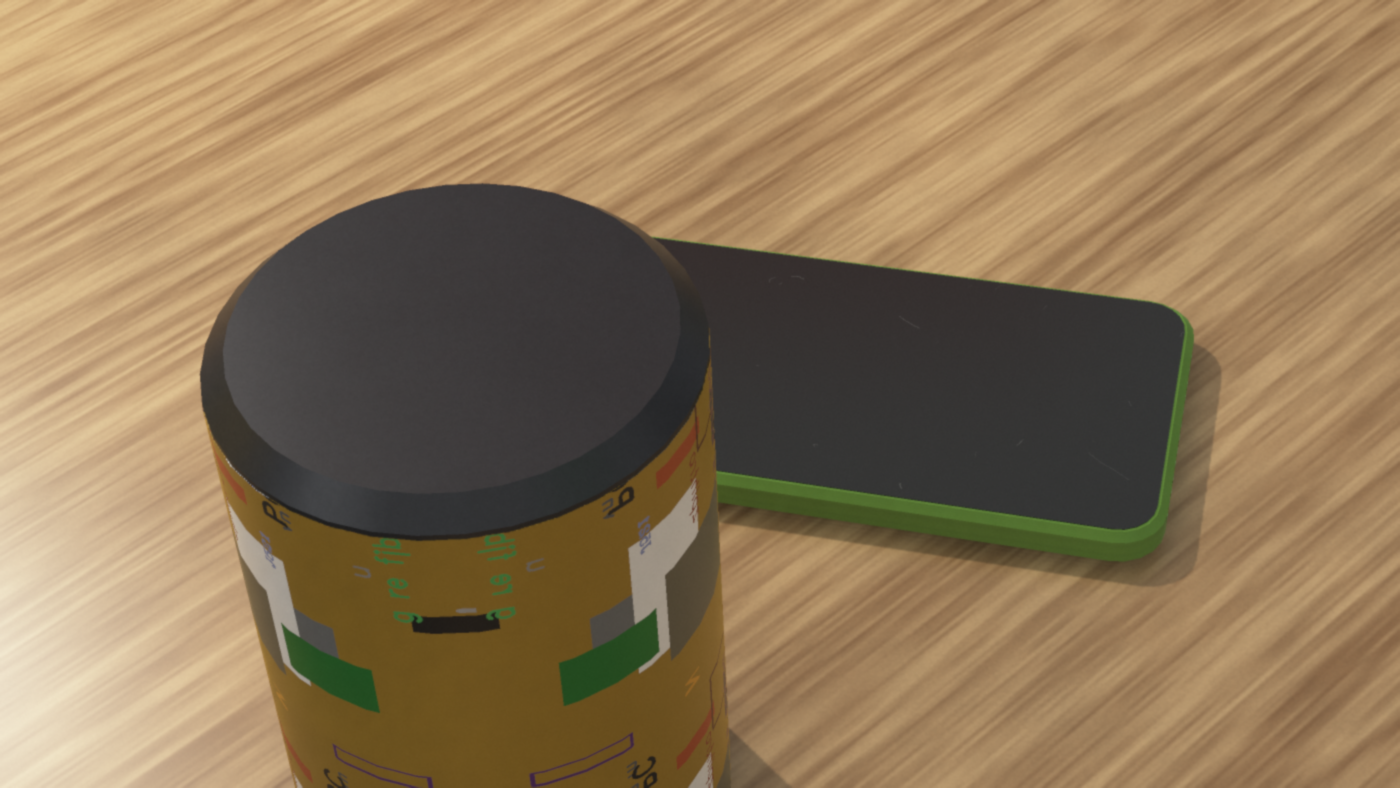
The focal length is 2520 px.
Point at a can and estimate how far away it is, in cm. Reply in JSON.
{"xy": [477, 496], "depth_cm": 34.0}
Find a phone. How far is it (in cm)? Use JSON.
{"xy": [942, 401], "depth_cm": 49.4}
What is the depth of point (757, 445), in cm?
48.7
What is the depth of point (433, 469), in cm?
34.3
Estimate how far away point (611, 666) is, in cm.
36.8
